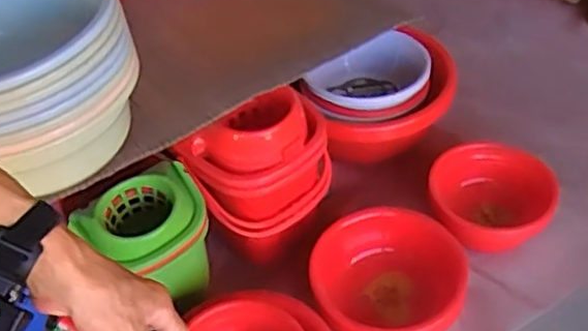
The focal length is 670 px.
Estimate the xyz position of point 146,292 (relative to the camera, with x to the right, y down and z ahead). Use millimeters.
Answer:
(-114, 98, 519)

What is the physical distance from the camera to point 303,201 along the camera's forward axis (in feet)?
4.965

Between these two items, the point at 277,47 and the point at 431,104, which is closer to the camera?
the point at 277,47

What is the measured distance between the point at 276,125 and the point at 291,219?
0.831ft

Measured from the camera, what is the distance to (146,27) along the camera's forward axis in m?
1.108

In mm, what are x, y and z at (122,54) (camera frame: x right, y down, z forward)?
(-214, -139, 831)

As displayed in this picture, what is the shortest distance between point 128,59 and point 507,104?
1324 millimetres

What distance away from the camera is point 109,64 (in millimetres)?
811

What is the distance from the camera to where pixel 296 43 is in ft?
3.396

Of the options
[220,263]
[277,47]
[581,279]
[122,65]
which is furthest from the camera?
[220,263]

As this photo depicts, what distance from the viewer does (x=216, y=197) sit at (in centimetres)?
142.4

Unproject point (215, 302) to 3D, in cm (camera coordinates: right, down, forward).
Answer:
(-15.3, 26.7, 130.7)

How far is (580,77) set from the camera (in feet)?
6.345

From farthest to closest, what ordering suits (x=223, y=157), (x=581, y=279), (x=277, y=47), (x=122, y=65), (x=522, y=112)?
(x=522, y=112) → (x=581, y=279) → (x=223, y=157) → (x=277, y=47) → (x=122, y=65)

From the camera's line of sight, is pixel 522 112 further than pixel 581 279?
Yes

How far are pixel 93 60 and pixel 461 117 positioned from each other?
51.19 inches

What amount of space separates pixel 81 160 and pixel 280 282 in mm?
879

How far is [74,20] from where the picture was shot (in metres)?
0.874

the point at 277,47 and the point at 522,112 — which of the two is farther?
the point at 522,112

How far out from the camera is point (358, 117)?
1.729 meters

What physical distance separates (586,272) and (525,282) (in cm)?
15.2

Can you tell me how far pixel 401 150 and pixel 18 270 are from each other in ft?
4.413

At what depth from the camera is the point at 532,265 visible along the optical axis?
5.032 feet
